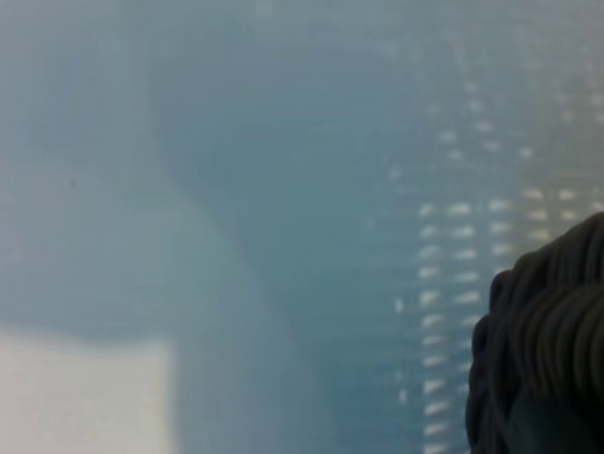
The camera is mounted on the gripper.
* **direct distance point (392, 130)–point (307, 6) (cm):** 3.3
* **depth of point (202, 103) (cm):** 12.7
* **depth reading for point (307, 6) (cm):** 13.5
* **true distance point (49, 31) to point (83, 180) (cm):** 2.9
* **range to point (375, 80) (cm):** 14.0
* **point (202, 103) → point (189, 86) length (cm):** 0.4
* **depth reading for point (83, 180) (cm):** 12.0
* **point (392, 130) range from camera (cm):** 14.1
